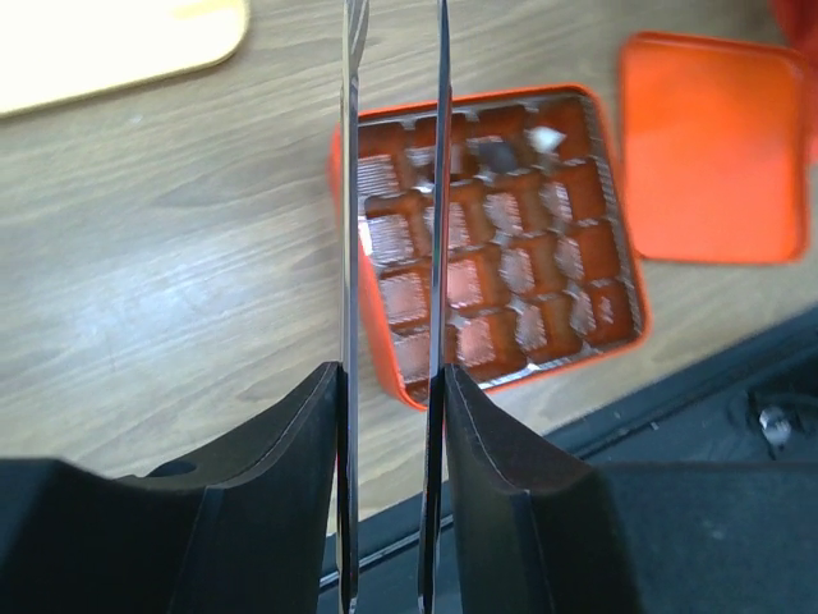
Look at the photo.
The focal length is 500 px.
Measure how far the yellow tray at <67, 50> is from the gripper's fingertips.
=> 0.32 m.
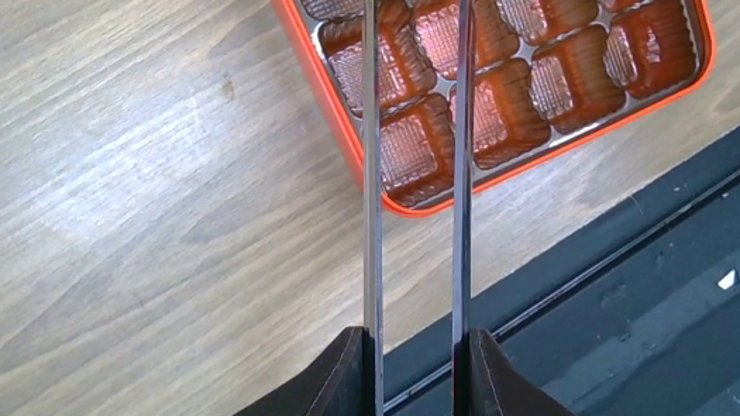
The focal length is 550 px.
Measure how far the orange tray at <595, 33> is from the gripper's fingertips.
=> 0.20 m.
